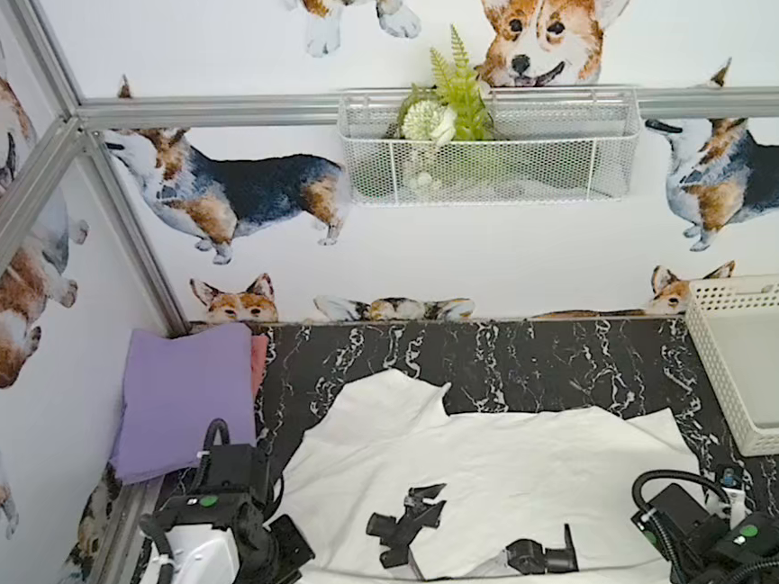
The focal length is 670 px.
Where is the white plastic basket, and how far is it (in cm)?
(769, 338), 122.8 cm
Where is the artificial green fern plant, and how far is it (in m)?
(444, 132), 0.827 m
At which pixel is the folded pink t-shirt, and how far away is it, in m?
(259, 344), 1.182 m
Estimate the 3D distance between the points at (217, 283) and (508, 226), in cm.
53.1
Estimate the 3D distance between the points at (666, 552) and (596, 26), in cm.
67.4
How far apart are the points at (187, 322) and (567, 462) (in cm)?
75.0
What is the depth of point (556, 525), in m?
0.98
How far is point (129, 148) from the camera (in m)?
1.00
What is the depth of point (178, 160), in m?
1.01
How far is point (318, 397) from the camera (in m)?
1.14
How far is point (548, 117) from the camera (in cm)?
94.2
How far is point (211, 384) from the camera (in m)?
1.08
